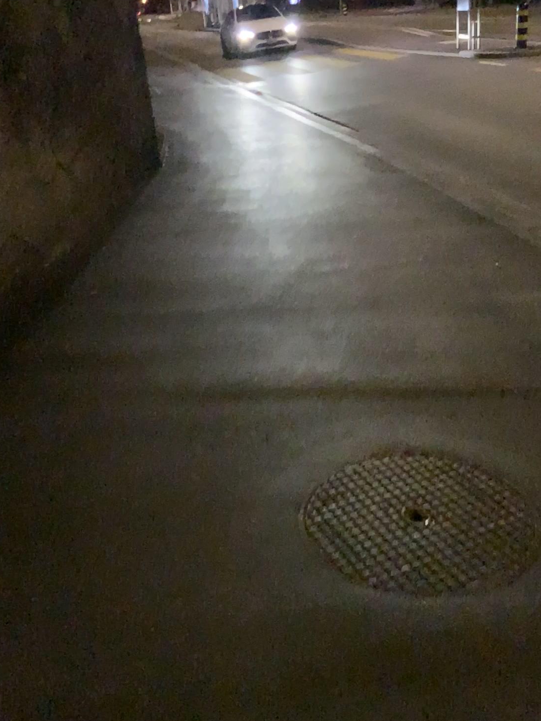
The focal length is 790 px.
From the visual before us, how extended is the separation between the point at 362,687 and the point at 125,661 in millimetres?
578

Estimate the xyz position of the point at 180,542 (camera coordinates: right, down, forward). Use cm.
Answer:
(-26, 54, 234)

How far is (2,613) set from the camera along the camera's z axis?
213 cm

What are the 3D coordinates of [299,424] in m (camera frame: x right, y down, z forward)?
(0.11, 0.24, 2.93)

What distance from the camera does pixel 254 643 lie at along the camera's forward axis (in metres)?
1.94

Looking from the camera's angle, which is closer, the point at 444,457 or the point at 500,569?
the point at 500,569

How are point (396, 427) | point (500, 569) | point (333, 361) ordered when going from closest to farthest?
point (500, 569), point (396, 427), point (333, 361)

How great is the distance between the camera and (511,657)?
183 centimetres

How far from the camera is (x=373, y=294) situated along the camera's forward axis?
4142 mm

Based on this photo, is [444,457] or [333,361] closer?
[444,457]

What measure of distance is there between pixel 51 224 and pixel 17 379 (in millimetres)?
1796

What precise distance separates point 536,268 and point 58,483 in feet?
9.67

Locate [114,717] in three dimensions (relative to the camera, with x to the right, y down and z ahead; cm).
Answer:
(-35, 80, 177)

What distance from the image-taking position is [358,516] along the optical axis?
7.84 ft

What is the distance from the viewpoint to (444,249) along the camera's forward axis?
4768 mm

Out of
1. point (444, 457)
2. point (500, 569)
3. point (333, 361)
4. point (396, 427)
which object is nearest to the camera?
point (500, 569)

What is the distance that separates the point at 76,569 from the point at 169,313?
1996mm

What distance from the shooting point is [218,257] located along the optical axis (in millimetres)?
4870

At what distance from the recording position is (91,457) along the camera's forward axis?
282 centimetres

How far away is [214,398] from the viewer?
3.17 meters

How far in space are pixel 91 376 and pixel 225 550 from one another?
141cm

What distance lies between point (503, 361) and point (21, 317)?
2485 millimetres
